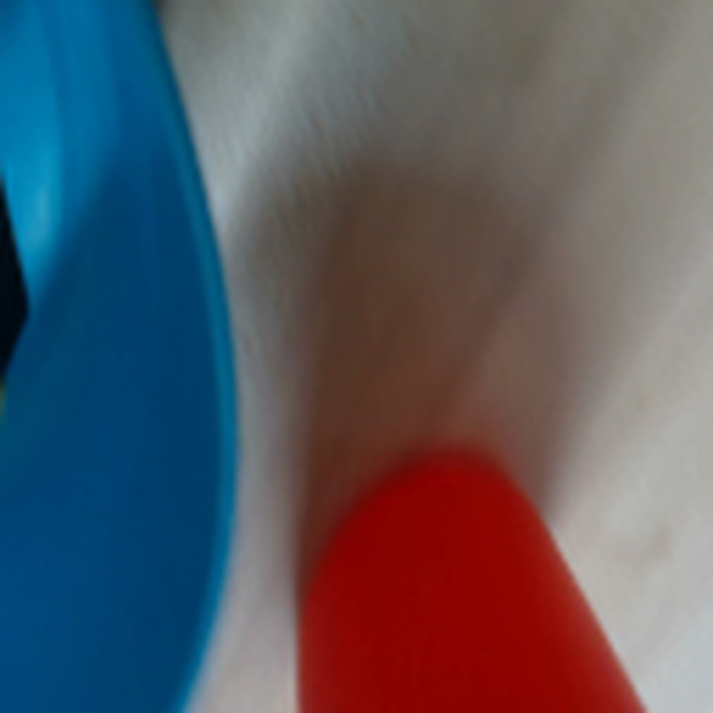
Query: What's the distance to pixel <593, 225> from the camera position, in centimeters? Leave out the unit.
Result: 11.0
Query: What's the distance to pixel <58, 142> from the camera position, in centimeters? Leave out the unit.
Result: 8.6
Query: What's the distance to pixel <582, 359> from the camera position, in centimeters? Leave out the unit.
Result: 12.2
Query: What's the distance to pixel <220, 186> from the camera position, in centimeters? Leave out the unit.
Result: 9.4
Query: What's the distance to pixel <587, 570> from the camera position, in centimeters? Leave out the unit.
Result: 15.1
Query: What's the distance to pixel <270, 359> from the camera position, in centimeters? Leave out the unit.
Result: 10.8
